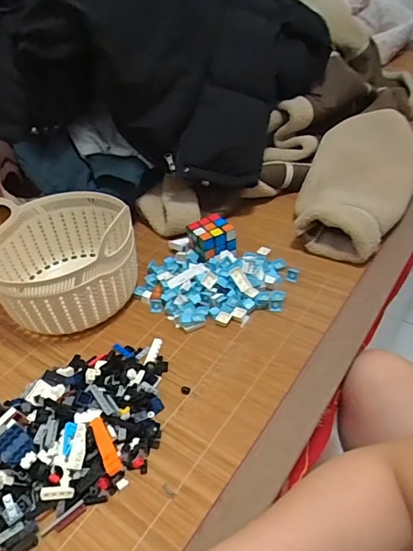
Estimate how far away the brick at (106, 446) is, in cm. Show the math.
Edge pixels: (94, 418), (117, 474)
Physical size ~ 6.5 cm
Size in the image = sqrt((117 - 94)**2 + (474 - 418)**2) = 61 px
Focal length ~ 440 px
Distance = focal length * physical size / size in the image = 440 * 6.5 / 61 = 46.9 cm
